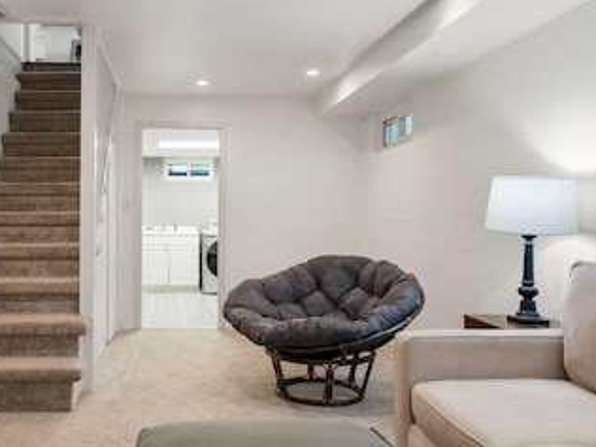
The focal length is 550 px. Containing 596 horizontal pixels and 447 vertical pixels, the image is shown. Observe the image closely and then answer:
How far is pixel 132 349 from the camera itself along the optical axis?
4.37 meters

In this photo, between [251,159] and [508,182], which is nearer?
[508,182]

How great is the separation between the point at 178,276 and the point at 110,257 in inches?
145

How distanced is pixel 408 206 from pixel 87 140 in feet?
8.87

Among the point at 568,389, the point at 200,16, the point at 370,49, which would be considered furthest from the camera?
the point at 370,49

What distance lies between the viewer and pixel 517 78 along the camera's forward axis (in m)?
3.39

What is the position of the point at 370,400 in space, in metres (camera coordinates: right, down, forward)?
(0.41, 1.08, 3.50)

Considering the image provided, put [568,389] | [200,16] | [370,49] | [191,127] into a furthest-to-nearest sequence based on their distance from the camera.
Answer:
1. [191,127]
2. [370,49]
3. [200,16]
4. [568,389]

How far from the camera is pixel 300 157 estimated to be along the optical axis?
18.5 ft

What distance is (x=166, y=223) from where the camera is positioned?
8884 millimetres

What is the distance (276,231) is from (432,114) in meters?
1.90

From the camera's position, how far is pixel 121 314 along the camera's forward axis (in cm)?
507

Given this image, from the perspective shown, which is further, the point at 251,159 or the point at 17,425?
the point at 251,159

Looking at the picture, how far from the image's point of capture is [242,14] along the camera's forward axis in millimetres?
3208

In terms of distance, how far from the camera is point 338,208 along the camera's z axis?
5.73 m

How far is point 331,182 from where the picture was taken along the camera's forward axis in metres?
5.71

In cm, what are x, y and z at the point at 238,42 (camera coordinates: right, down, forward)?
(-43, -125, 375)

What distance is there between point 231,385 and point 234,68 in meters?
2.47

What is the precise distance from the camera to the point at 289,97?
18.3ft

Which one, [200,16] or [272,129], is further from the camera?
[272,129]

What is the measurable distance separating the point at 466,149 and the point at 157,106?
2.85m

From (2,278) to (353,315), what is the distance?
7.69 ft

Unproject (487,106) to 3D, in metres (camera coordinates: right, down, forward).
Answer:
(1.13, -0.73, 3.70)
